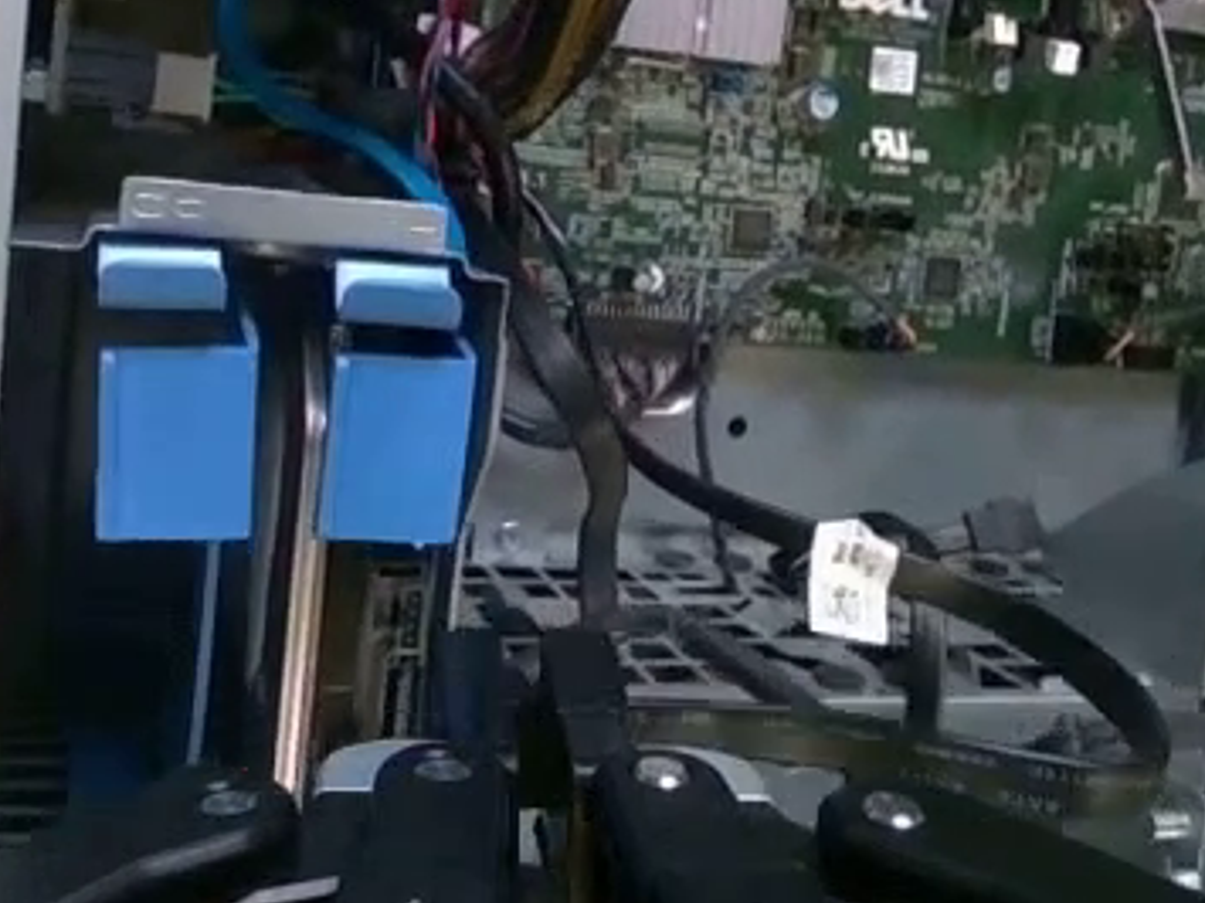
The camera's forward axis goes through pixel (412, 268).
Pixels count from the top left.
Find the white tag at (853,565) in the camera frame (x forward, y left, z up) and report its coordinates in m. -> (0.216, -0.071, -0.048)
